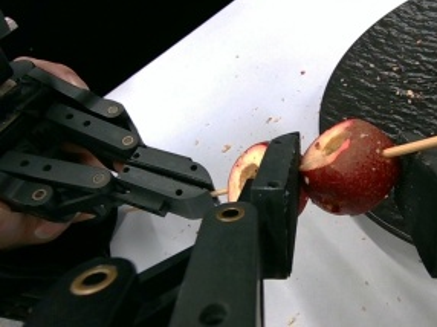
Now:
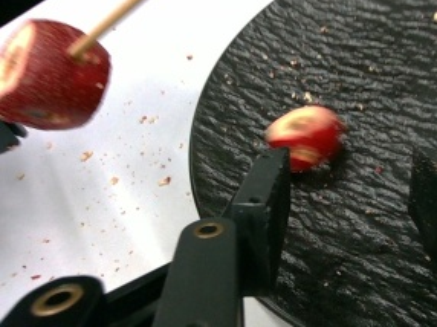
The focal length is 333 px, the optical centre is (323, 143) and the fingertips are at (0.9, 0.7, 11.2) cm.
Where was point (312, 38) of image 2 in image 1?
[410, 50]
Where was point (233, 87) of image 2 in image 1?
[348, 88]
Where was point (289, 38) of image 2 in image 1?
[390, 51]
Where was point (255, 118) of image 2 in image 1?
[368, 110]
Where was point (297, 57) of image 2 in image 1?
[398, 64]
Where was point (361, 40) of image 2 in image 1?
out of view
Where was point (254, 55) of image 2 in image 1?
[362, 64]
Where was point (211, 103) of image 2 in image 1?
[332, 100]
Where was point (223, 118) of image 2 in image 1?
[343, 110]
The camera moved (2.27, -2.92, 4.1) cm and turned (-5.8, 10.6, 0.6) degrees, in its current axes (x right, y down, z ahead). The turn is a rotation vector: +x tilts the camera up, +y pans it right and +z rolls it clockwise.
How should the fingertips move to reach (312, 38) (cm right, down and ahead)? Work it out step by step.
Match in image 1: (410, 50)
Lens distortion: small
With the camera's turn undone = (410, 50) rotated by (5.8, -10.6, -0.6) degrees = (347, 15)
Shift in x = 347 - 312 = 35 px
Pixels from centre = 347 - 323 = 24 px
Depth = (focal length · move right - pixels from centre · move ahead) / shift = (333 · 2.27 - 24 · 4.1) / 35 = (755.91 - 98.4) / 35 = 657.51 / 35 = 18.8 cm
Right of the camera = (x - centre x) · depth / focal length = (312 - 323) · 18.8 / 333 = -0.6 cm
Down from the camera = (y - centre y) · depth / focal length = (38 - 143) · 18.8 / 333 = -5.9 cm
Offset = (right, down, depth) - fingertips = (-0.6, -5.9, 18.8) - (0.9, 0.7, 11.2) = (-1.5, -6.6, 7.6) cm
If I closed now, would that point be between the fingertips? no
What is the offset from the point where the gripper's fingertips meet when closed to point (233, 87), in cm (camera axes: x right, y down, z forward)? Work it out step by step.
Match in image 1: (348, 88)
Lens distortion: small
With the camera's turn undone = (348, 88) rotated by (5.8, -10.6, -0.6) degrees = (285, 52)
Shift in x = 285 - 233 = 52 px
Pixels from centre = 285 - 323 = -38 px
Depth = (focal length · move right - pixels from centre · move ahead) / shift = (333 · 2.27 - (-38) · 4.1) / 52 = (755.91 - (-155.8)) / 52 = 911.71 / 52 = 17.5 cm
Right of the camera = (x - centre x) · depth / focal length = (233 - 323) · 17.5 / 333 = -4.7 cm
Down from the camera = (y - centre y) · depth / focal length = (87 - 143) · 17.5 / 333 = -2.9 cm
Offset = (right, down, depth) - fingertips = (-4.7, -2.9, 17.5) - (0.9, 0.7, 11.2) = (-5.6, -3.6, 6.3) cm
If I closed now, would that point be between the fingertips? no
